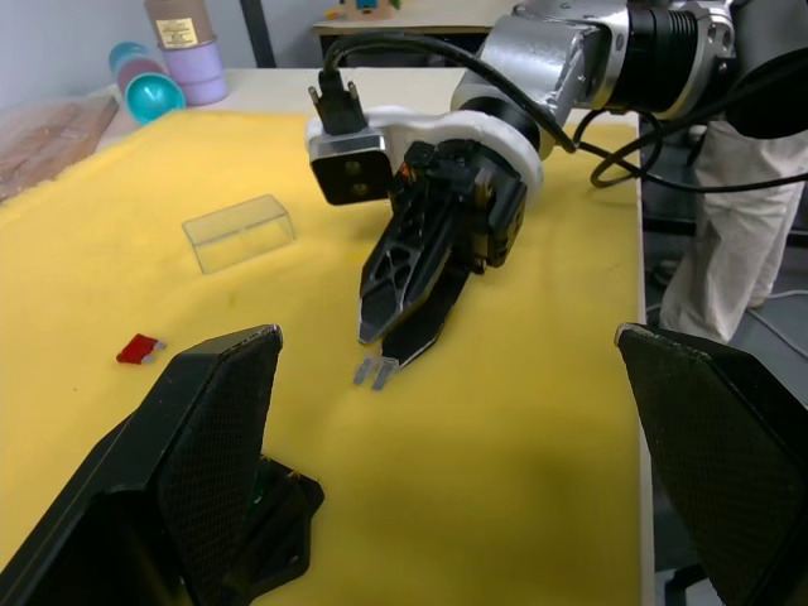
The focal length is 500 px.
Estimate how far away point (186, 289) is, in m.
0.305
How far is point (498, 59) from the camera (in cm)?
25.0
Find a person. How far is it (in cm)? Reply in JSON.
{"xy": [739, 227], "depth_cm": 94.8}
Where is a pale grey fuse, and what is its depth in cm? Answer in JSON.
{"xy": [375, 373], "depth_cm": 23.5}
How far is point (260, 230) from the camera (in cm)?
34.7
